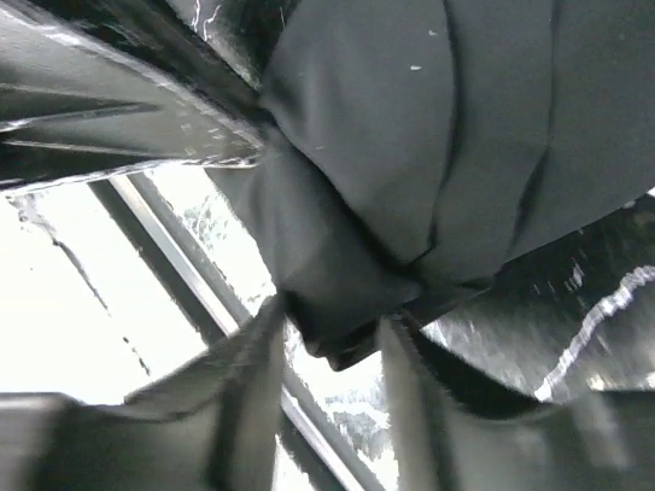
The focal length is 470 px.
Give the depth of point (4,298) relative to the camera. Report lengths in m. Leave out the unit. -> 0.379
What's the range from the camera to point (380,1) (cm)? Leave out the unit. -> 11.6
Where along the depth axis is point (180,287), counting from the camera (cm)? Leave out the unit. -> 23.6
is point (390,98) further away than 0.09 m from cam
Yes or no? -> yes
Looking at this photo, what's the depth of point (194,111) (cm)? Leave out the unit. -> 12.3
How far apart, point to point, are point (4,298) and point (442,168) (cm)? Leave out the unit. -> 39.2
